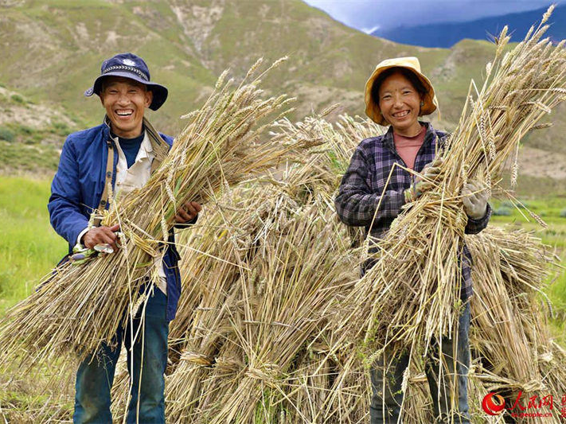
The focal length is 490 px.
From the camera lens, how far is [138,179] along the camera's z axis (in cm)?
211

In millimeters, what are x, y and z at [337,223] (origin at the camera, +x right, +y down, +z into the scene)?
(315, 64, 2838)

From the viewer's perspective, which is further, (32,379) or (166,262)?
(32,379)

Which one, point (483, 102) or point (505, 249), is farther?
point (505, 249)

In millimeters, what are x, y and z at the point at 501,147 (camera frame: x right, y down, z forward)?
(841, -248, 1911)

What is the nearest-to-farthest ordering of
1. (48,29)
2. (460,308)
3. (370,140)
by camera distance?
(460,308)
(370,140)
(48,29)

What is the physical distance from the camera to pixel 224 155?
2113 mm

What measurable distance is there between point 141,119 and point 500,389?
7.68 feet

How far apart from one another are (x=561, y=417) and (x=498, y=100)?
1.96m

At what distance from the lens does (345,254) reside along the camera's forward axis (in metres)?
2.63

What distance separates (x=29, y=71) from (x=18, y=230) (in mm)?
55347

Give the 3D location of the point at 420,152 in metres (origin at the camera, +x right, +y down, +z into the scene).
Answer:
(0.58, -0.25, 2.09)

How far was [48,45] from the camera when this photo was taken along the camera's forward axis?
197ft

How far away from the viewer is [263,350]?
2.49m

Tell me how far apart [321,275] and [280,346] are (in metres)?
0.43

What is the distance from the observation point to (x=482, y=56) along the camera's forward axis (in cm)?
5611

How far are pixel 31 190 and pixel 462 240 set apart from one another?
11096 mm

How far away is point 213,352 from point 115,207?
1153 millimetres

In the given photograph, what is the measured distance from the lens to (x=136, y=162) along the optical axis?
82.6 inches

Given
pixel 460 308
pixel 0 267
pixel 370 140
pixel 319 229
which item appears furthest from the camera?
pixel 0 267

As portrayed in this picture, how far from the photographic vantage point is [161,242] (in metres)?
2.00

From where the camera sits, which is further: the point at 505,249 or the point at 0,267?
the point at 0,267

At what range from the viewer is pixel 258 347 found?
2504 millimetres
